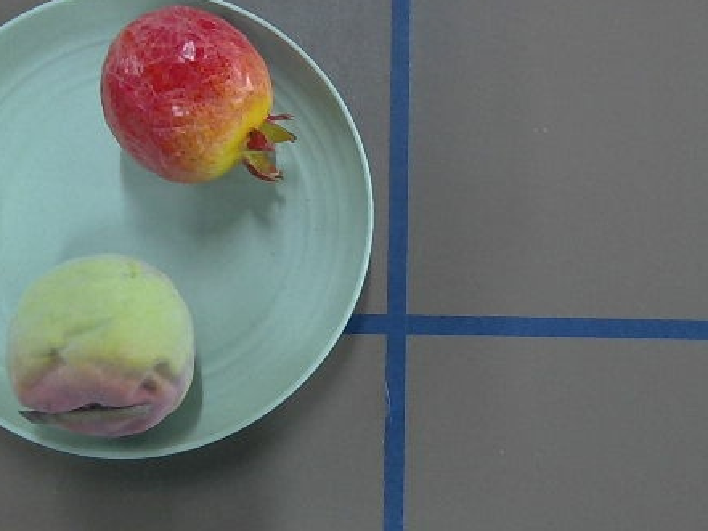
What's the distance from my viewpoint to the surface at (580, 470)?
14.8 inches
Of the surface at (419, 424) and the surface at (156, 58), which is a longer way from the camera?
the surface at (419, 424)
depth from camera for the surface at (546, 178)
15.6 inches
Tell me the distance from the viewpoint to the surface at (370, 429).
14.8 inches
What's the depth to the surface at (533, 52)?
16.0 inches
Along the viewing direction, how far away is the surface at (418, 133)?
15.7 inches
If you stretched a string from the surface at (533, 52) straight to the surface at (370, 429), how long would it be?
8.7 inches
